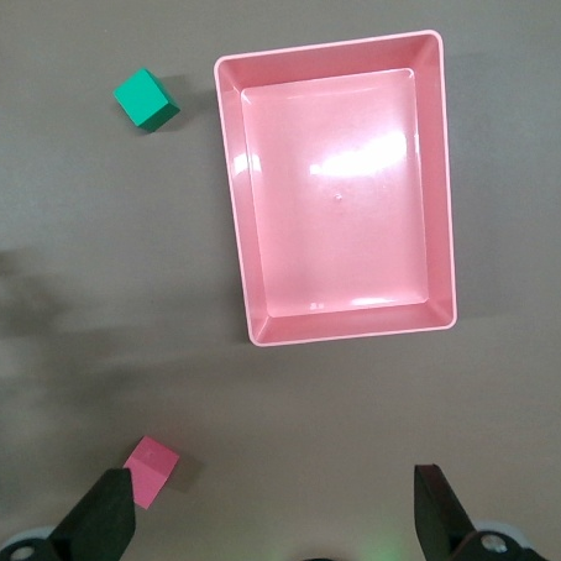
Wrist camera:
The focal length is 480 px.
A grasp on the green cube requires a jaw opening of about 0.05 meters.
Measured in 3D, the distance from the green cube @ 142,95 to the tray @ 336,135 is 0.24 meters.
The tray sits 0.60 meters from the camera.
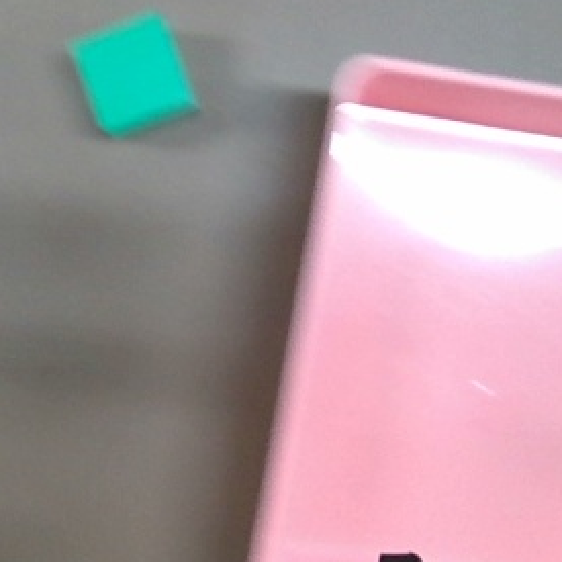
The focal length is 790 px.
The green cube sits 0.40 meters from the camera.
